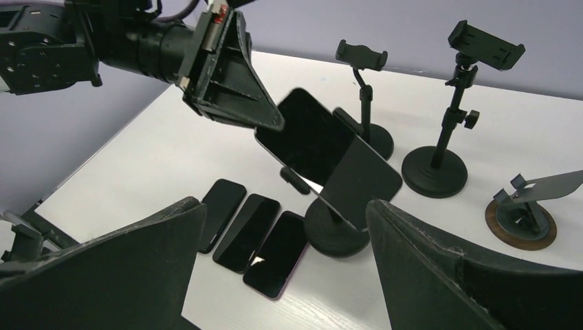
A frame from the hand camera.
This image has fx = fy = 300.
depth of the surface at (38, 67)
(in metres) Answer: 0.260 m
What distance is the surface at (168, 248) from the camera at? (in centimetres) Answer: 10.4 cm
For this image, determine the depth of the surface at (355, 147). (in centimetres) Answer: 29.4 cm
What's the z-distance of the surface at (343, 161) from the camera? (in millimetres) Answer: 292 mm
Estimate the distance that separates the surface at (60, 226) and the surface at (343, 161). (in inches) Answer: 26.2 in
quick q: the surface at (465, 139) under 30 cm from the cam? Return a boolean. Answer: False
